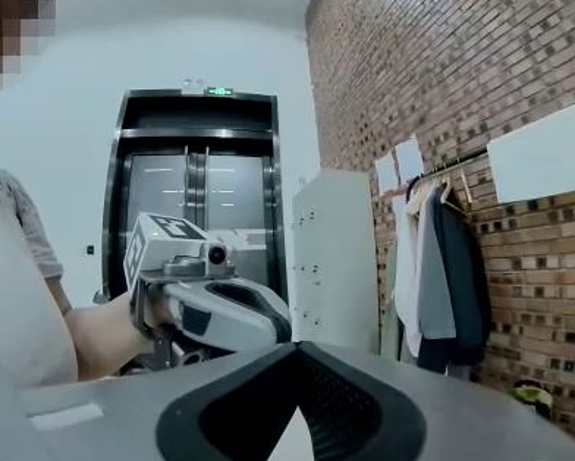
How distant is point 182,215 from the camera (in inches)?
96.44

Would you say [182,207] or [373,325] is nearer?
[373,325]

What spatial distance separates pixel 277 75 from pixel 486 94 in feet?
9.316

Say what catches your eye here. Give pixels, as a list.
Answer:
- cloth (553, 154)

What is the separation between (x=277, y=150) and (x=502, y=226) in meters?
2.419

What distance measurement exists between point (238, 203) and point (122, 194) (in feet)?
4.564

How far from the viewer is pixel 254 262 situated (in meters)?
2.608

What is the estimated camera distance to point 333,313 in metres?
1.567

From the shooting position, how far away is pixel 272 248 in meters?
2.680

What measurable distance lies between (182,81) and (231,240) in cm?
215.6

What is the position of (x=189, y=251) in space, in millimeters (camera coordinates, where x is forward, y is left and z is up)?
(216, 99, -21)

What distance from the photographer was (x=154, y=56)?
238.3 centimetres

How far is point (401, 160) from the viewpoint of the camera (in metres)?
1.399

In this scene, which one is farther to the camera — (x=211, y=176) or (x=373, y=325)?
(x=211, y=176)

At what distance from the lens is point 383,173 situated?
159.9 centimetres

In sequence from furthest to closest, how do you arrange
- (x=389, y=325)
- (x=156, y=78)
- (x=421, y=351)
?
(x=156, y=78)
(x=389, y=325)
(x=421, y=351)

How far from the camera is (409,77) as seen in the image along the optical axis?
1224mm

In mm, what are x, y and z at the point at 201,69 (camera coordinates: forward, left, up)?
(2526, 1172, 2151)
